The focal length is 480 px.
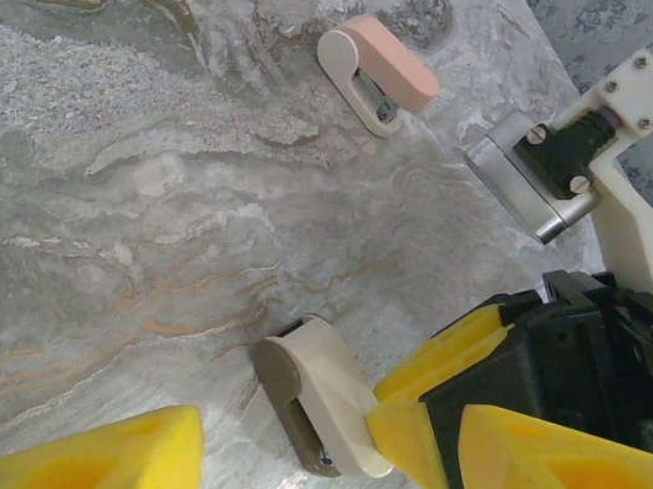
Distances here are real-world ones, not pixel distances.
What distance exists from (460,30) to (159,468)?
39.6cm

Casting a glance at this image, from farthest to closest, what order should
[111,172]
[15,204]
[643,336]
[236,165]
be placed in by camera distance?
[236,165] → [111,172] → [15,204] → [643,336]

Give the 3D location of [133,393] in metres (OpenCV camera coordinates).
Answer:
(-0.068, 0.052, 0.167)

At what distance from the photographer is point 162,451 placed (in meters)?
0.073

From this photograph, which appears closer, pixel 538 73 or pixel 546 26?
pixel 538 73

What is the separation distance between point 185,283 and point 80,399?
5.5 cm

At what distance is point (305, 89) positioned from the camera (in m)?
0.262

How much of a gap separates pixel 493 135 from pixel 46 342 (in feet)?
0.527

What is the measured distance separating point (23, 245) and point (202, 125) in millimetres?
90

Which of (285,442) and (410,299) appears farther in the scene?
(410,299)

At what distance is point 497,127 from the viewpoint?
6.15 inches

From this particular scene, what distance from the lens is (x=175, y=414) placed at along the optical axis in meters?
0.083

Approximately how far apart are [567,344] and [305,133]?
16.4cm

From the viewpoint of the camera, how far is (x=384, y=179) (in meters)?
0.278

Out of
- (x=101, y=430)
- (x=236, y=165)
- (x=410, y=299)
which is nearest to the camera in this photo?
(x=101, y=430)

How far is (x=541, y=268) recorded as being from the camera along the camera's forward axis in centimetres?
35.1

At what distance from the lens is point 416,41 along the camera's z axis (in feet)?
1.119

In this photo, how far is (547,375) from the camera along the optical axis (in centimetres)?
14.0

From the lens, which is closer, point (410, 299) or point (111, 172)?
point (111, 172)

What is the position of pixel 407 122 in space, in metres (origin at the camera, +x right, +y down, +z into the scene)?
(0.051, -0.078, 0.307)

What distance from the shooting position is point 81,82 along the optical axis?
7.46 inches

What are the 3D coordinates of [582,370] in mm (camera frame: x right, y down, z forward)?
(73, 36, 137)
